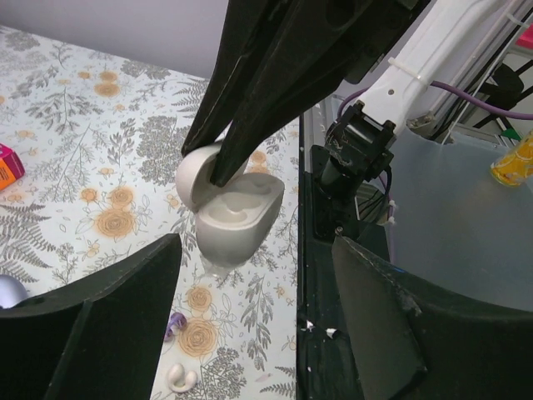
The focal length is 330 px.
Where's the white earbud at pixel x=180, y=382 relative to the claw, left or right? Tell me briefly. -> Horizontally, the white earbud at pixel x=180, y=382 is offset from the gripper to the left.
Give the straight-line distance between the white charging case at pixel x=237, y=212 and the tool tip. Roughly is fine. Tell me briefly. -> Straight-line range from the fingertips to the white charging case at pixel x=237, y=212: 3 centimeters.
